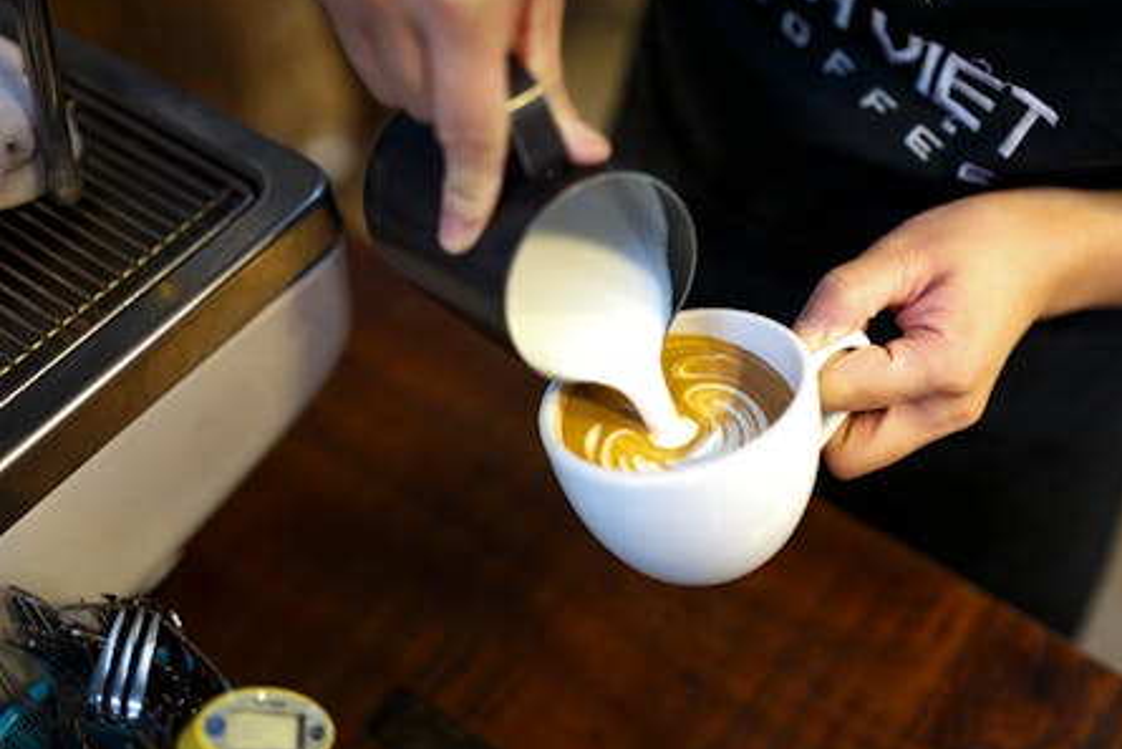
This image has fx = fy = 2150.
Input: what depth is the white ceramic cup at x=717, y=487 at
Give it in cm.
Output: 74.8
Input: How wide is the stainless steel milk pitcher at x=515, y=210, for grasping purposes, in cm?
Output: 9.5
Input: In the real world, how wide is the white ceramic cup at x=717, y=487, in cm?
Output: 9.9
